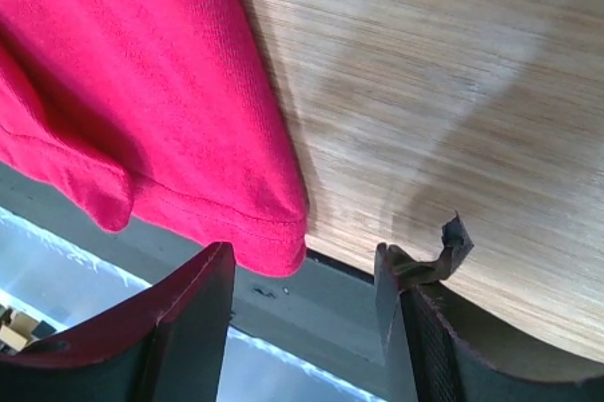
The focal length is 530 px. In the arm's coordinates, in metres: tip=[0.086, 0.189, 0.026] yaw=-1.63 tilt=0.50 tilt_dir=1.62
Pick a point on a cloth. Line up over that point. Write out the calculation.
Cloth: at (64, 16)
Spot straight below the gripper: (332, 207)
Gap right in the picture ≈ -0.079 m
Gap up in the picture ≈ 0.045 m
Picture right, in the arm's axes = (cos(yaw), sin(yaw)) = (cos(-1.63), sin(-1.63)) = (-0.059, -0.998)
Picture up, in the arm's axes = (-sin(yaw), cos(yaw)) = (0.998, -0.059)
Move = gap right × picture right + gap up × picture up = -0.079 × (-0.059, -0.998) + 0.045 × (0.998, -0.059) = (0.050, 0.076) m
Target = tip + move = (0.086, 0.189) + (0.050, 0.076) = (0.136, 0.265) m
Length of the move = √(0.050² + 0.076²) = 0.091 m
Lined up before moving (within 0.02 m)? 0.091 ≥ 0.02, so no
